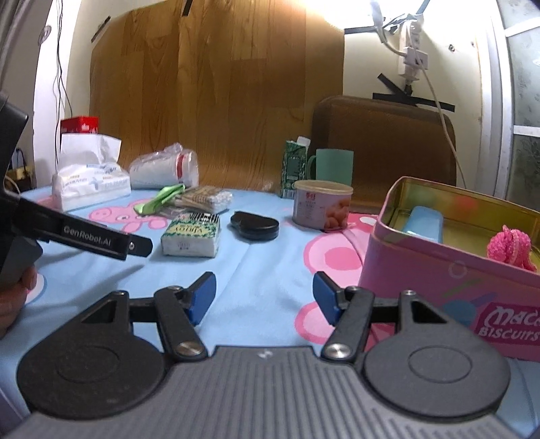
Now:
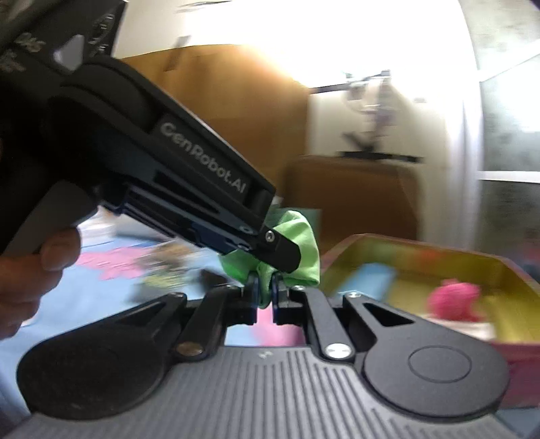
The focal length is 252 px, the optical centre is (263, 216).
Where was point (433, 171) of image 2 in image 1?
[467, 120]
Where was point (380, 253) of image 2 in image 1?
[425, 198]
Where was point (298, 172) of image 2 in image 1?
[331, 113]
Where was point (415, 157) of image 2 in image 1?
[448, 104]
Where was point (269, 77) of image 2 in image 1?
[294, 17]
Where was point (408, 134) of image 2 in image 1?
[441, 80]
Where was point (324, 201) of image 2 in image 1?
[360, 144]
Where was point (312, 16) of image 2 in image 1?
out of view
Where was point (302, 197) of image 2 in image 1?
[334, 139]
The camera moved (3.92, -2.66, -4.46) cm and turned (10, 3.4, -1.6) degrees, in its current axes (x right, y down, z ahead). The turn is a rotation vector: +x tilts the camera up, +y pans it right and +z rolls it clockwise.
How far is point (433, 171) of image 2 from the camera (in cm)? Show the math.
Match in image 1: (467, 120)
Lens distortion: too large to triangulate
Estimated depth ≈ 56.5 cm
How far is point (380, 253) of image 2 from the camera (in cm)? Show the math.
Match in image 1: (425, 198)
Lens distortion: too large to triangulate
Estimated depth ≈ 42.4 cm
